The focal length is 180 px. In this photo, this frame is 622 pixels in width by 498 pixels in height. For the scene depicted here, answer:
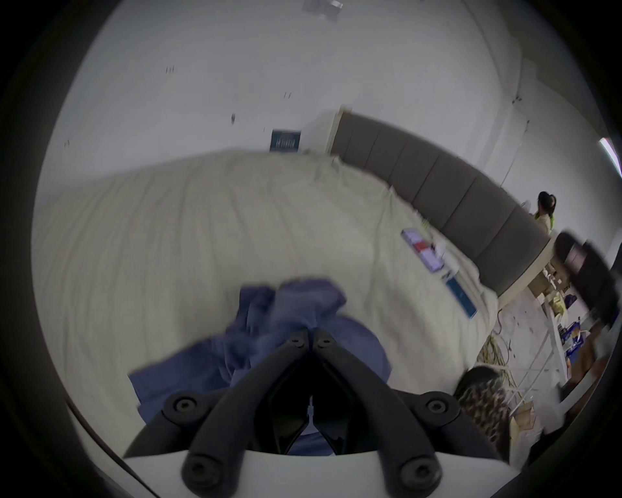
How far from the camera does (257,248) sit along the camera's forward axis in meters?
0.36

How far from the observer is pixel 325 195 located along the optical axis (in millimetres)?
581

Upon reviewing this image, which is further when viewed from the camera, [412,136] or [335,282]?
[412,136]

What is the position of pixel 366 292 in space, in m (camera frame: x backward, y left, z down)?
(-0.348, -0.109, 0.086)

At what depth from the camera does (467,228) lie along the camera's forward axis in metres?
0.46

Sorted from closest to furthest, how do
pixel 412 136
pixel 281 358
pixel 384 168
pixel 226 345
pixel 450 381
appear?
1. pixel 281 358
2. pixel 226 345
3. pixel 450 381
4. pixel 412 136
5. pixel 384 168

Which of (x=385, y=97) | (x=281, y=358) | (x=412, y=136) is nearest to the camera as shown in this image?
(x=281, y=358)

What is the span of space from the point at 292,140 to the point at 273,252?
2.871 feet

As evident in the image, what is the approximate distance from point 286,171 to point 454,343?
2.532ft

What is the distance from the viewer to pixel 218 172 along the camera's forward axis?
57.4cm

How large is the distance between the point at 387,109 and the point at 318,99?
601 millimetres

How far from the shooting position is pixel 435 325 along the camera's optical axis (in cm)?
32.4

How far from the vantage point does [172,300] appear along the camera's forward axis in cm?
23.7

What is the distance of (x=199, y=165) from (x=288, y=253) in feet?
1.88

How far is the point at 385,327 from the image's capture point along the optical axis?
0.30 meters

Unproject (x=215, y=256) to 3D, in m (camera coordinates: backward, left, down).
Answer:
(-0.322, 0.183, 0.013)

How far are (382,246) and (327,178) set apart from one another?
1.242 ft

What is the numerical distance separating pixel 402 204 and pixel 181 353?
762 millimetres

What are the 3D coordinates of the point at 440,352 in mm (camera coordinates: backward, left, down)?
(-278, -267, 214)

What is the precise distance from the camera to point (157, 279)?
0.25 m

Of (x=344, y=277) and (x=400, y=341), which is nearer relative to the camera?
(x=400, y=341)

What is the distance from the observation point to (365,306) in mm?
326

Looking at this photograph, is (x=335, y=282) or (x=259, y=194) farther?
(x=259, y=194)
